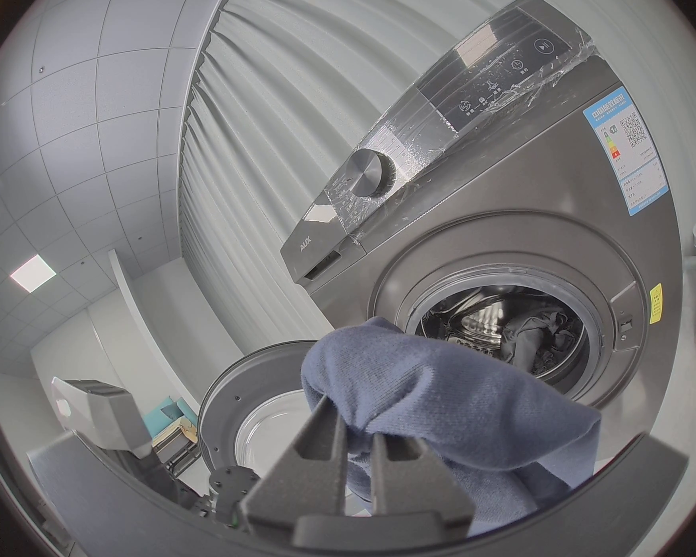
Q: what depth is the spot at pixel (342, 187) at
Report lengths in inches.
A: In this image, the depth of the spot at pixel (342, 187) is roughly 10.8 inches.
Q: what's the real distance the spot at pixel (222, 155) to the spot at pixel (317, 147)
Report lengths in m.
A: The distance from the spot at pixel (222, 155) to the spot at pixel (317, 147) is 1.000 metres.
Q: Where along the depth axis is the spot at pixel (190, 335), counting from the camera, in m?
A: The spot at pixel (190, 335) appears at a camera distance of 2.978 metres.
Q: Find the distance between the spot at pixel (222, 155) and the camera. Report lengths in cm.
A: The spot at pixel (222, 155) is at a depth of 127.1 centimetres.
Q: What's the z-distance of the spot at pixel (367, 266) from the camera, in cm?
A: The distance from the camera to the spot at pixel (367, 266) is 31.5 centimetres.
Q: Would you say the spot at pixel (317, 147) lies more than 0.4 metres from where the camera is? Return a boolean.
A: True
